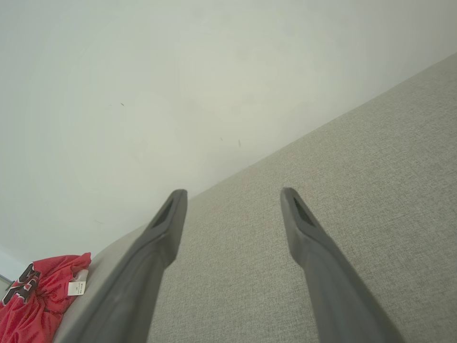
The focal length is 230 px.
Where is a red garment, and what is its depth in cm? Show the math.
Position in the image: (35, 303)
Opposite edges: (12, 283), (64, 312)
Apparent size = √((64 - 12)² + (312 - 283)²) = 60 px
Real size ≈ 11.0 cm
Distance = focal length × real size / apparent size = 230 × 11.0 / 60 = 42.2 cm
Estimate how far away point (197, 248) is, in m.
0.328
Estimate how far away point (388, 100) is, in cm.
35.1
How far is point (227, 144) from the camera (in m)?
0.613
